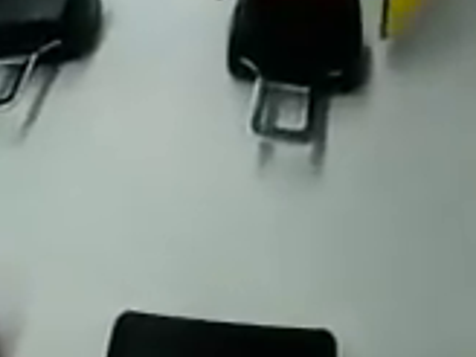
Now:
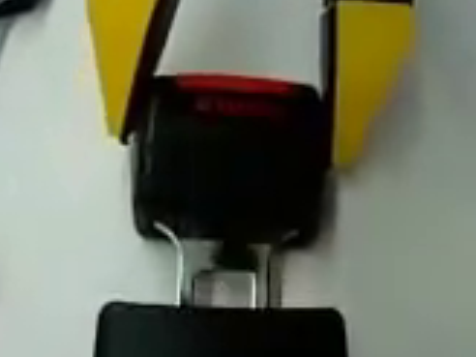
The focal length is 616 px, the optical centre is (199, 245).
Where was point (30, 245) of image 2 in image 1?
[58, 280]
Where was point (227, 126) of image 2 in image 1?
moved
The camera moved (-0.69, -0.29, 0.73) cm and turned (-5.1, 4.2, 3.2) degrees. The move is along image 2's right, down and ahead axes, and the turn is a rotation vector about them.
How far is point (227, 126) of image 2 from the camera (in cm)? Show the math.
Same point in image 1: it moved, so can't triangulate
Depth ≈ 15.8 cm
